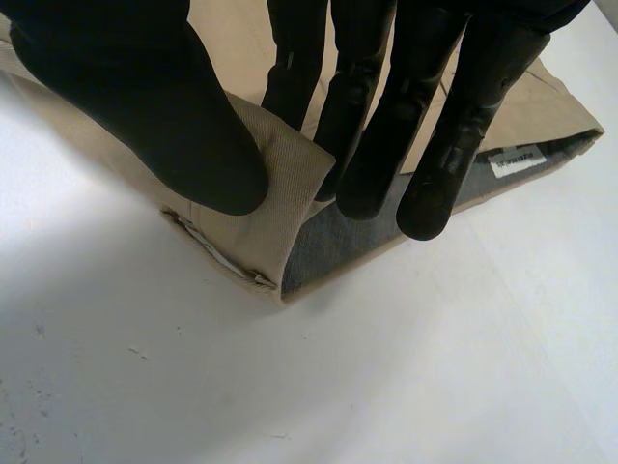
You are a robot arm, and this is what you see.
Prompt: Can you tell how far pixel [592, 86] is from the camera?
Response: In camera coordinates, pixel [592, 86] has a depth of 42.8 centimetres.

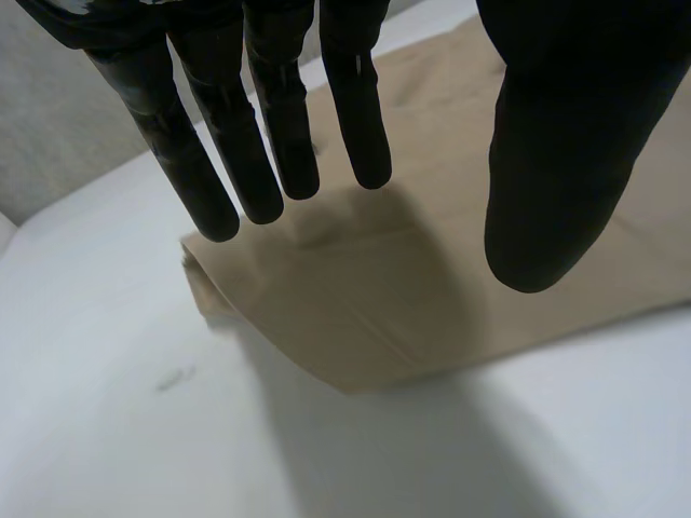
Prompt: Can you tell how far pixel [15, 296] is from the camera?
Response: In camera coordinates, pixel [15, 296] has a depth of 44.8 centimetres.

